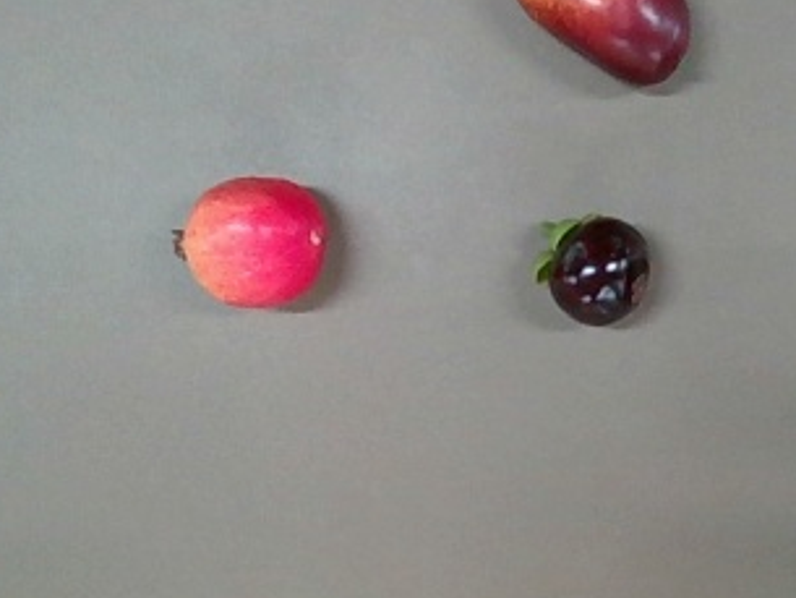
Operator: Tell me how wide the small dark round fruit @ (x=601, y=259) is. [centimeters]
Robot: approx. 5.7 cm
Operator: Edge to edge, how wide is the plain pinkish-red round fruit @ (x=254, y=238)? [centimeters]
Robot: approx. 8.3 cm
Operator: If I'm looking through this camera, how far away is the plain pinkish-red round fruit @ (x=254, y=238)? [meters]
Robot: approx. 0.555 m
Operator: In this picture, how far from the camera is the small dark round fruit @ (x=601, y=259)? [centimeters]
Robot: approx. 56.0 cm
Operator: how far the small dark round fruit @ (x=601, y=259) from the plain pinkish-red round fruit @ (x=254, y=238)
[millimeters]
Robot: approx. 191 mm
